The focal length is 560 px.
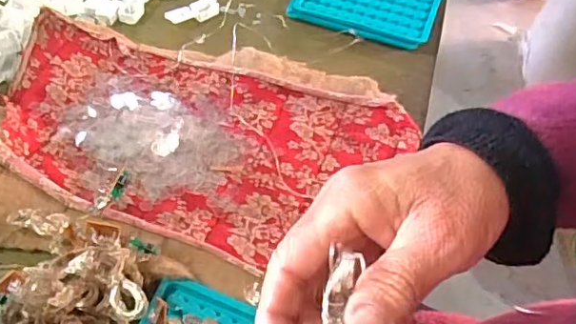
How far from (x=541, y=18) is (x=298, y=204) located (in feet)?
4.439

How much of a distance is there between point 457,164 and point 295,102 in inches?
9.05

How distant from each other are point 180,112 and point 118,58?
0.286 feet

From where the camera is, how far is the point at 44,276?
0.313 meters

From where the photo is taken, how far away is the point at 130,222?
37.7 cm

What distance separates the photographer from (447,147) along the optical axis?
271 millimetres

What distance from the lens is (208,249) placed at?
1.223 ft

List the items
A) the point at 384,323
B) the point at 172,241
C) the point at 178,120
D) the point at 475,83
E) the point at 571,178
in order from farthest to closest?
1. the point at 475,83
2. the point at 178,120
3. the point at 172,241
4. the point at 571,178
5. the point at 384,323

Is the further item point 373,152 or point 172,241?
point 373,152

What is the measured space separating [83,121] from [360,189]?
267mm

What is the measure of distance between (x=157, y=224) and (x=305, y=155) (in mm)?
129

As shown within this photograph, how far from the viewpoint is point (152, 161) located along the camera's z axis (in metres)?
0.416

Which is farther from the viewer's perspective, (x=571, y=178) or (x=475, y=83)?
(x=475, y=83)

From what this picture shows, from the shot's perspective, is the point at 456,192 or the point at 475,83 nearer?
the point at 456,192

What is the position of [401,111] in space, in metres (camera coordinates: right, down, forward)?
(0.092, -0.042, 0.476)

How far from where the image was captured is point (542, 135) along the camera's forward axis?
0.282 meters

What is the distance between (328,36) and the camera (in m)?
0.544

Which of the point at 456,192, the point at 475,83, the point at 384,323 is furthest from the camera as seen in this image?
the point at 475,83

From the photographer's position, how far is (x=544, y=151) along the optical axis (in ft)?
0.891

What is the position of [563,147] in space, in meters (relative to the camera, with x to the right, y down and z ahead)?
(0.130, -0.007, 0.284)

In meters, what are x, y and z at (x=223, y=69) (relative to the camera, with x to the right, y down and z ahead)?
(-0.056, -0.080, 0.477)

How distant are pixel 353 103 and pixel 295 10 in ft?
0.426

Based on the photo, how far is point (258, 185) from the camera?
0.419 metres
